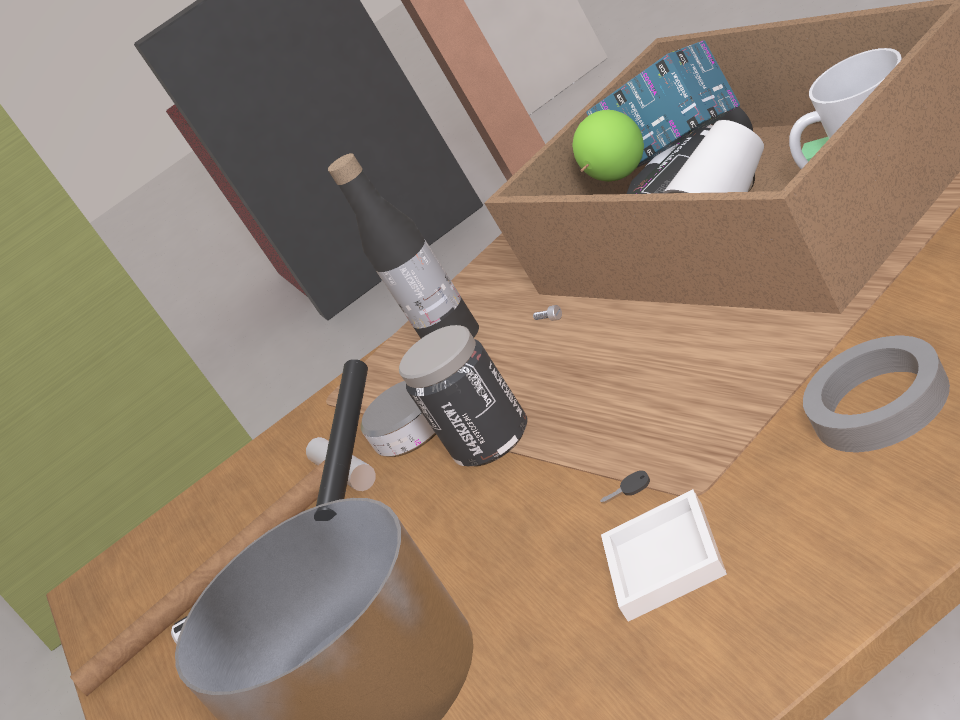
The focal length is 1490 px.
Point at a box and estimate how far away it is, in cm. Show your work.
Pixel: (673, 98)
Edges: (642, 72), (684, 137)
Size in pixels = √((684 - 642)² + (137 - 72)²) = 77 px
Physical size ≈ 7.8 cm
Distance from the camera = focal length · physical size / size in pixels = 1490 · 7.8 / 77 = 150.9 cm
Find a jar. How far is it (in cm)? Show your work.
Pixel: (463, 396)
Edges: (424, 337), (502, 455)
Size in pixels = √((502 - 424)² + (455 - 337)²) = 141 px
Physical size ≈ 12.8 cm
Distance from the camera = focal length · physical size / size in pixels = 1490 · 12.8 / 141 = 135.3 cm
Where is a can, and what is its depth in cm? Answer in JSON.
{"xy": [395, 423], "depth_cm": 142.7}
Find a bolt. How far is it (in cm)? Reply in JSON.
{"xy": [549, 313], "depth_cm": 149.8}
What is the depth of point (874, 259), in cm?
127.6
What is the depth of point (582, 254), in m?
1.46
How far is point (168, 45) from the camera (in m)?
3.41
